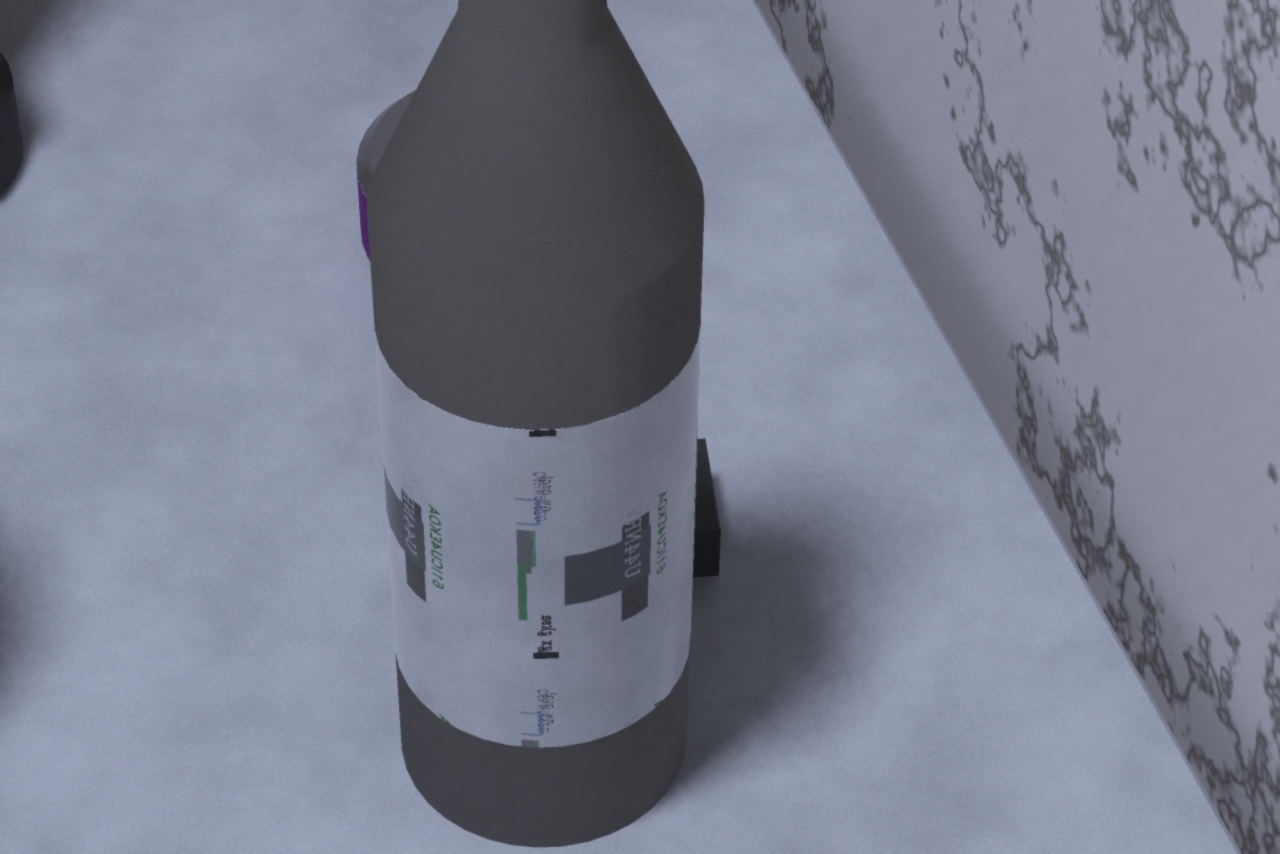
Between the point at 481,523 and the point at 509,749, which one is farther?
the point at 509,749

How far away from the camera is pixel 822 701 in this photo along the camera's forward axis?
0.844 metres

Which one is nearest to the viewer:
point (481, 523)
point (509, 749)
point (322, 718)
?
point (481, 523)

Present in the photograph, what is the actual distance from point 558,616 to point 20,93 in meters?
0.371

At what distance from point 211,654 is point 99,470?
3.17 inches

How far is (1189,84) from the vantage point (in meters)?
0.782

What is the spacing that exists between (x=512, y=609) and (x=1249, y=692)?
20.8 cm

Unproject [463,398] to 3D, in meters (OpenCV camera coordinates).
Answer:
(-0.039, -0.006, 0.701)

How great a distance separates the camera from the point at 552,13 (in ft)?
2.137

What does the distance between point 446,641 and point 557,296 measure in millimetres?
121

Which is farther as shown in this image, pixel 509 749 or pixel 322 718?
pixel 322 718

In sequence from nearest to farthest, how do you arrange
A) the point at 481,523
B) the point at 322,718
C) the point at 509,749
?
the point at 481,523 → the point at 509,749 → the point at 322,718

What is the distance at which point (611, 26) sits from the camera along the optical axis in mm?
670

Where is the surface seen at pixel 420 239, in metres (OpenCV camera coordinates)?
(-0.048, -0.041, 0.682)

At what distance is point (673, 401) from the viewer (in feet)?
2.363

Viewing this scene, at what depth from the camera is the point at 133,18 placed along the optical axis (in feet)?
3.474

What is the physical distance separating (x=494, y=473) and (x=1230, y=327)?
0.653 feet

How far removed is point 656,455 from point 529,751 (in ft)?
0.321

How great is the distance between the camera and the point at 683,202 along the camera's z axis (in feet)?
2.273

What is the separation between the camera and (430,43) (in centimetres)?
105.1

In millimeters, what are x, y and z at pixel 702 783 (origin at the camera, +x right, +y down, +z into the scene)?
(16, 94, 823)

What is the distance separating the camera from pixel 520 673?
0.761 metres

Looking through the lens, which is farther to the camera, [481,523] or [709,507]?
[709,507]
